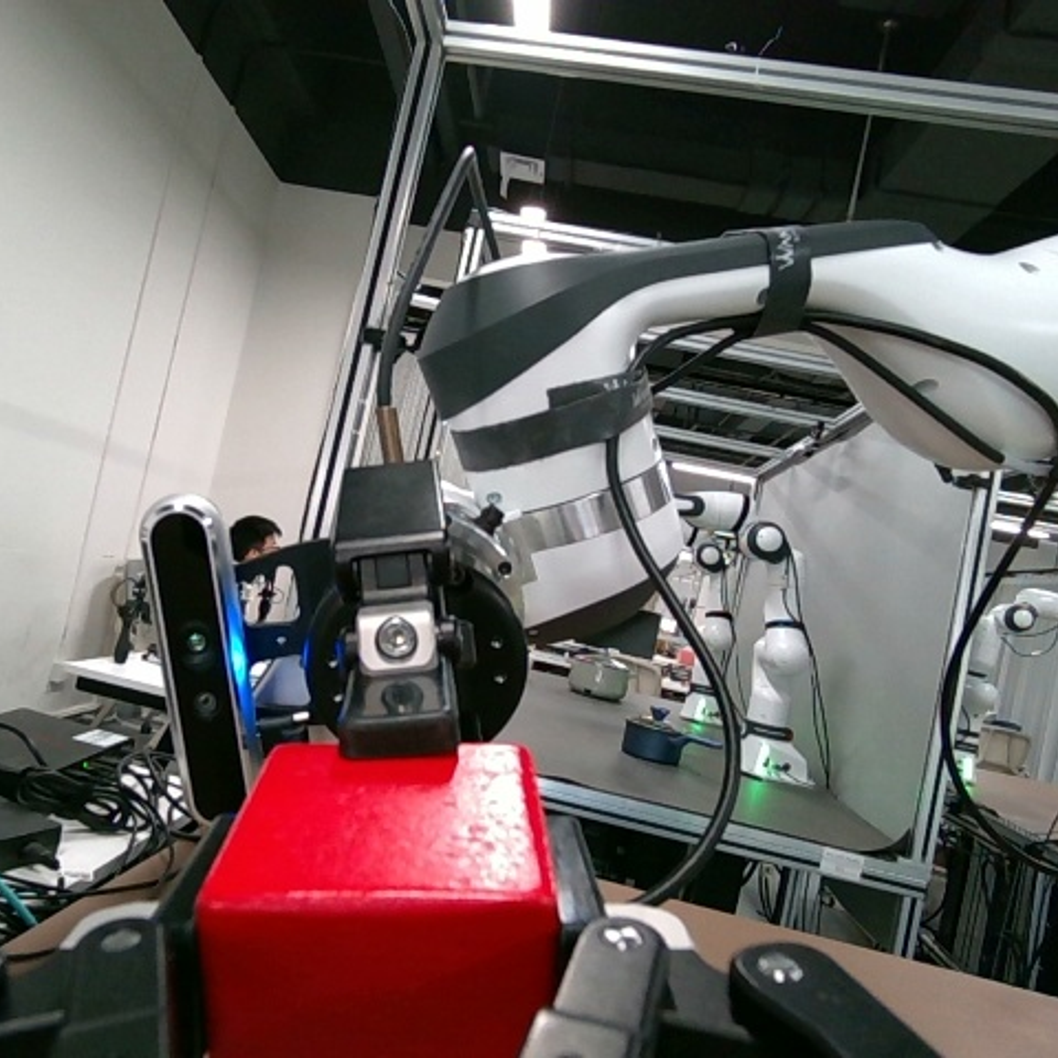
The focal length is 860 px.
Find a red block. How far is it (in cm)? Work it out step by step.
Position in the image: (380, 902)
Endpoints: (199, 901), (556, 901)
Apparent span = 556 - 199 = 357 px
Actual span ≈ 4.8 cm
Depth = focal length · actual span / apparent span = 860 · 4.8 / 357 = 11.6 cm
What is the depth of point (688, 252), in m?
0.400
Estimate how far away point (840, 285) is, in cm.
39.8
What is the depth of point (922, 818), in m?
1.720
